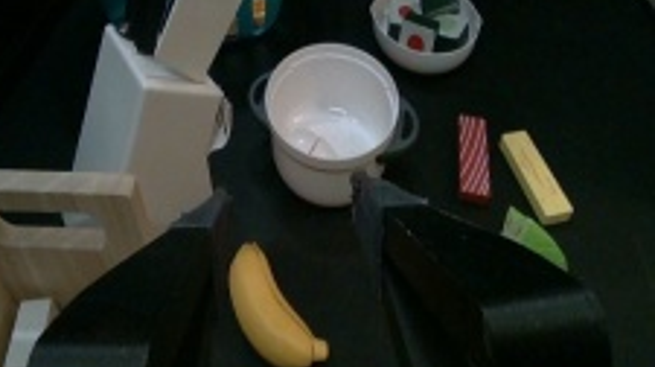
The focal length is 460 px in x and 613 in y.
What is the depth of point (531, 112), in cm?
44.3
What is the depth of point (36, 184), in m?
0.248
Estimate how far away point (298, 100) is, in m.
0.421
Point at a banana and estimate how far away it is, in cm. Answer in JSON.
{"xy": [272, 327], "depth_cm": 30.6}
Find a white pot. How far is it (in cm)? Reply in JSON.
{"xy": [333, 112], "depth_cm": 43.1}
